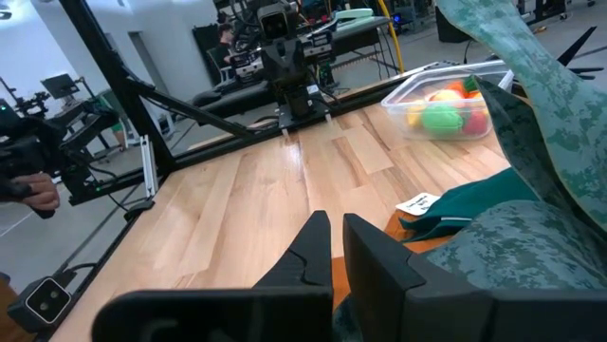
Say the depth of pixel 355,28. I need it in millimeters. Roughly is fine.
about 947 millimetres
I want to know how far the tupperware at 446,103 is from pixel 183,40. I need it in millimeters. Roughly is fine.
about 5540 millimetres
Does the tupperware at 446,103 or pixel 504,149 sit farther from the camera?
the tupperware at 446,103
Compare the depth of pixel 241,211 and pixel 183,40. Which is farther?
pixel 183,40
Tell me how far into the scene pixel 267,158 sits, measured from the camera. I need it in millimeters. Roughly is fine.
about 646 millimetres
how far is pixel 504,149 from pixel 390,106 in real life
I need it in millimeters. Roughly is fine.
about 383 millimetres
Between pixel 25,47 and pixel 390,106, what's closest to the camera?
pixel 390,106
